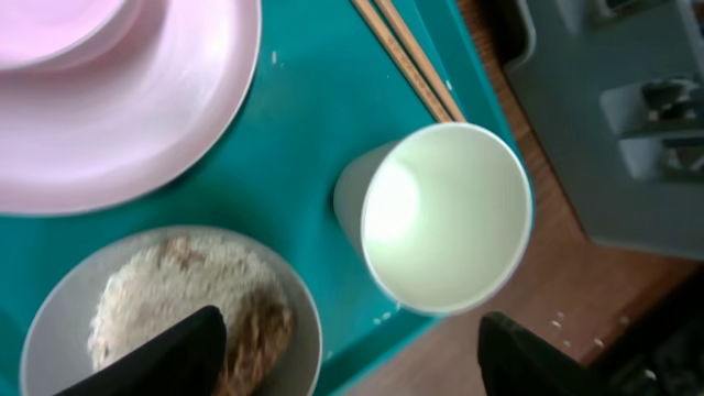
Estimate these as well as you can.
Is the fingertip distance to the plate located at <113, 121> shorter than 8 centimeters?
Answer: No.
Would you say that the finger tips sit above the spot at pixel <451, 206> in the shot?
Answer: No.
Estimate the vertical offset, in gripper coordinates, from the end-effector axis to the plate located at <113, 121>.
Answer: Go 1.2 inches up.
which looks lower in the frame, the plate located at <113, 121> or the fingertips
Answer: The fingertips are lower in the frame.
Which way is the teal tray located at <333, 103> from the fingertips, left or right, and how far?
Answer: Should be 0.4 inches left.
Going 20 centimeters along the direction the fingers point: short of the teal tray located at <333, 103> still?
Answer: No.
